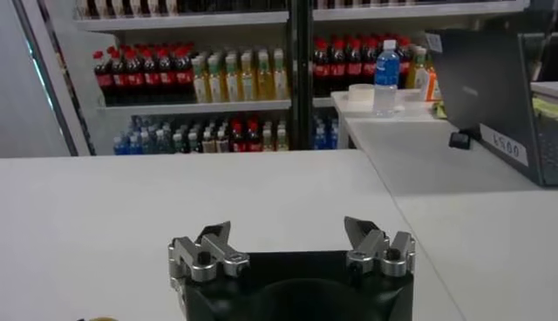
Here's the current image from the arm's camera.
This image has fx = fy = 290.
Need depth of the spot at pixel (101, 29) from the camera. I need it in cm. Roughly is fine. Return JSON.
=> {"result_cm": 117}
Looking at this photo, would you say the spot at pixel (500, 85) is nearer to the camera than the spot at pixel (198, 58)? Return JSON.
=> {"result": true}
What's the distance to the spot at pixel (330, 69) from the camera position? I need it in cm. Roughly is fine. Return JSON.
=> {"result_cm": 124}
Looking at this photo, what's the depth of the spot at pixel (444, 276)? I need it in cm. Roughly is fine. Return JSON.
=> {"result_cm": 31}
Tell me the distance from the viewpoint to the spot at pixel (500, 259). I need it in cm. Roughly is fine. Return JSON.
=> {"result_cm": 33}
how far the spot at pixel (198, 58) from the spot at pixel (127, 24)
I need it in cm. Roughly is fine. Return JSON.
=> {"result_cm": 29}
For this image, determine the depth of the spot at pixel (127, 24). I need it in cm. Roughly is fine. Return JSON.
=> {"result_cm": 116}
